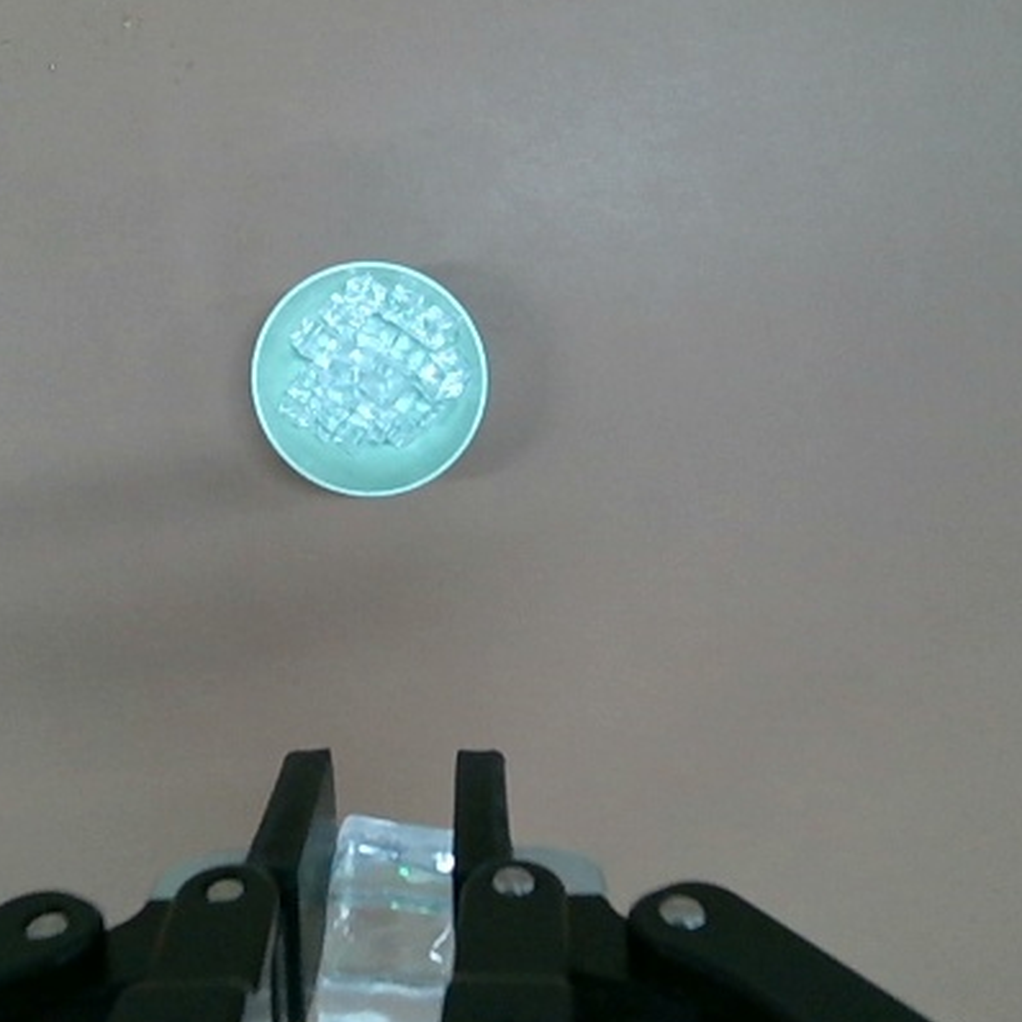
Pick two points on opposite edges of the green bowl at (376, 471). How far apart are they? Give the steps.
Real size ≈ 13.6 cm
Opposite edges: (252, 380), (486, 380)
Size in the image = 486 - 252 = 234 px
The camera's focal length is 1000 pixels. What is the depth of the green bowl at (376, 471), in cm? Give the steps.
Depth = focal length × real size / size in the image = 1000 × 13.6 / 234 = 58.1 cm
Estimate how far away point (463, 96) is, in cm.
59.4
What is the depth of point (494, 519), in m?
0.634
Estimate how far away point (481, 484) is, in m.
0.630
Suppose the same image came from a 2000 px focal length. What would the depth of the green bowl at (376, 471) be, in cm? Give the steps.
Depth = focal length × real size / size in the image = 2000 × 13.6 / 234 = 116.2 cm
